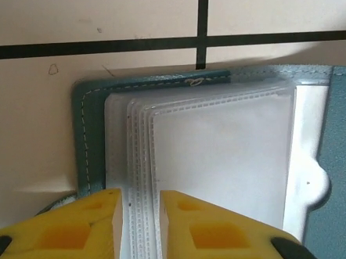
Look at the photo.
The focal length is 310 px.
**How far in front of the end effector tip, along its axis, is the open card holder at (216, 153) (centimeters)?**
Close to 1.5 centimeters.

**Sideways move to line up with the open card holder at (216, 153), please. (in centimeters)**
2.5 centimeters to the right to line up with the open card holder at (216, 153).

**In the camera on the hand, the open card holder at (216, 153) is how much up or down from the gripper center line (centimeters)?**
Looks like 0.8 centimeters up.

